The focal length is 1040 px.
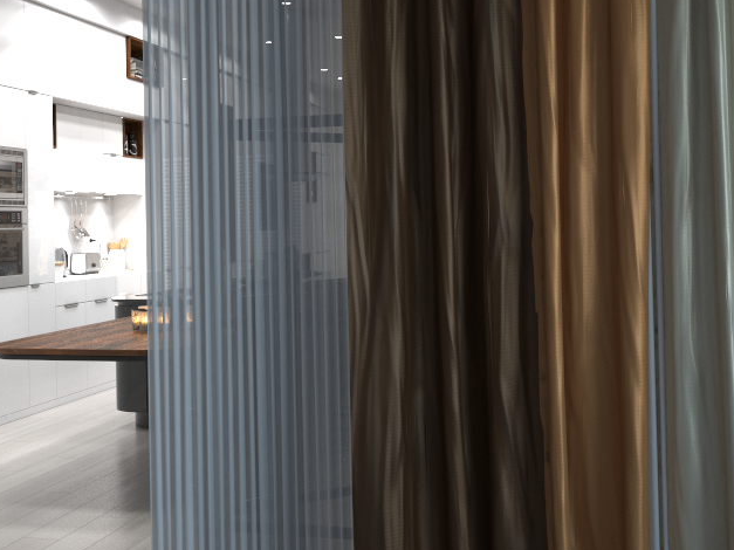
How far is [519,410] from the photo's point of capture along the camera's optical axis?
7.22 ft

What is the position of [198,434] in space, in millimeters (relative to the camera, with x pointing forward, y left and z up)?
(2435, 393, -371)

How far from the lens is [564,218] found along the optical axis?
2177 millimetres

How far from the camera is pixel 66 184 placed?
8468 millimetres

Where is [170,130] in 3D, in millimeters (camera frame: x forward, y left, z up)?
(2416, 464, 341)

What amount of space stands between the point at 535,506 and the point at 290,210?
83cm

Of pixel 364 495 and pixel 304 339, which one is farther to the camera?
pixel 304 339

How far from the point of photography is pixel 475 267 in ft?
7.26

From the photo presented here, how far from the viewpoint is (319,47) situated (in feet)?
7.62

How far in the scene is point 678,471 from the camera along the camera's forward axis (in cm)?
216

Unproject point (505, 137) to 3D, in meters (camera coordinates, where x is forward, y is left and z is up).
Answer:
(2.18, -0.29, 0.29)

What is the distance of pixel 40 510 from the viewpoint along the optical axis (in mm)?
5033

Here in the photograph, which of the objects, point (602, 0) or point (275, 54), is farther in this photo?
point (275, 54)

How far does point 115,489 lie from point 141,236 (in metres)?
4.80

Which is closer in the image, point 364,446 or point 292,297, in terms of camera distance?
point 364,446

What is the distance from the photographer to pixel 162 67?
2.42 m

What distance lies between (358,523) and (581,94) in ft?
3.26

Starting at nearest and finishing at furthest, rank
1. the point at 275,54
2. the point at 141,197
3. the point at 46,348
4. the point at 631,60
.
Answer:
1. the point at 631,60
2. the point at 275,54
3. the point at 46,348
4. the point at 141,197

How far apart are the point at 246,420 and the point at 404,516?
46 centimetres

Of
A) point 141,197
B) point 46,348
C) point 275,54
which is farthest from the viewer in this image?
point 141,197

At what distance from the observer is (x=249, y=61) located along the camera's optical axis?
7.82ft

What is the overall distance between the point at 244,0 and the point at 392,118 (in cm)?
49

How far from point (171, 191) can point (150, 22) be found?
0.41 meters
